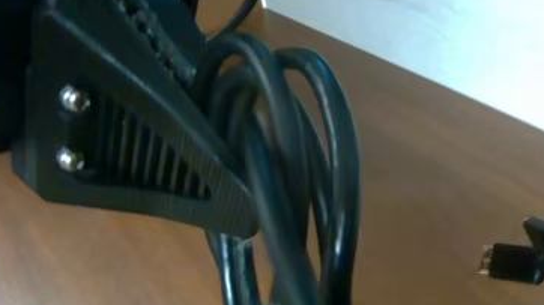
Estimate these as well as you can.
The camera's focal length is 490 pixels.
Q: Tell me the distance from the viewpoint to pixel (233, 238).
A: 14.1 centimetres
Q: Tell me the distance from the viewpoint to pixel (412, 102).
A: 75.0 centimetres
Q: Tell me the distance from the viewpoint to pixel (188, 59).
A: 15.0 centimetres
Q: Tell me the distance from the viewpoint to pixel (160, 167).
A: 14.8 centimetres
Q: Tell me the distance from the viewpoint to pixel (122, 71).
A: 13.5 centimetres
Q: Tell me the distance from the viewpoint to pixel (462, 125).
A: 68.4 centimetres
